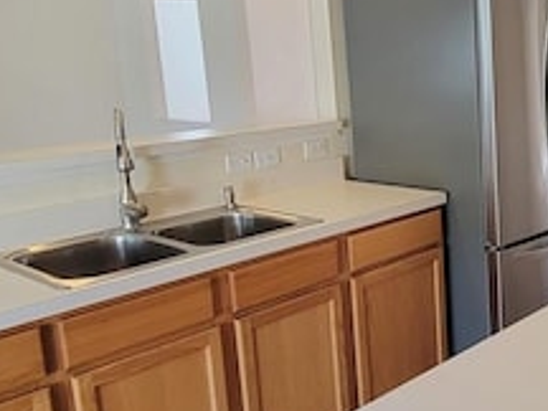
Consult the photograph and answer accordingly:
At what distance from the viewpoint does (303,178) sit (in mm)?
3132

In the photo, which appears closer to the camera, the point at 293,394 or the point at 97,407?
the point at 97,407

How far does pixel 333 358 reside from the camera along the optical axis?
2.49m

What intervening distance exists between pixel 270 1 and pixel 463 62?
11.3 ft

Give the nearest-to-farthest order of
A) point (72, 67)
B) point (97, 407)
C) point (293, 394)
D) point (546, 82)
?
point (97, 407), point (293, 394), point (546, 82), point (72, 67)

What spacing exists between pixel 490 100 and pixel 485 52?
6.9 inches

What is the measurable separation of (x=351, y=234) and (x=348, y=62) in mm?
963

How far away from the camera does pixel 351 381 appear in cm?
255

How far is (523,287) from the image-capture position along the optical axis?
2.86 meters

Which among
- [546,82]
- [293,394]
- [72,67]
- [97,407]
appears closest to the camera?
[97,407]

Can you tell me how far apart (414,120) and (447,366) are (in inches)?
70.4

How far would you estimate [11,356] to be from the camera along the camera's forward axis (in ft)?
6.07

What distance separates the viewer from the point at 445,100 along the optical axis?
109 inches

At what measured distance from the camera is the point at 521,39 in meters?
2.70

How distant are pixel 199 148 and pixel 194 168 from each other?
0.07 metres

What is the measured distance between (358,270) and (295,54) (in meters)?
3.66

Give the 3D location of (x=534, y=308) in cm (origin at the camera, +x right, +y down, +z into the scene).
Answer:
(106, 42, 292)

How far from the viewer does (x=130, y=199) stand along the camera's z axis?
97.8 inches

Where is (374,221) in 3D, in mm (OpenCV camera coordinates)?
(352, 57, 2561)

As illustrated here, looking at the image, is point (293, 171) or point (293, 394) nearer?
point (293, 394)

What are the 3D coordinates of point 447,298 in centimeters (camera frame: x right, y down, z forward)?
(69, 37, 289)

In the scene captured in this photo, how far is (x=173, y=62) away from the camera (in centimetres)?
687
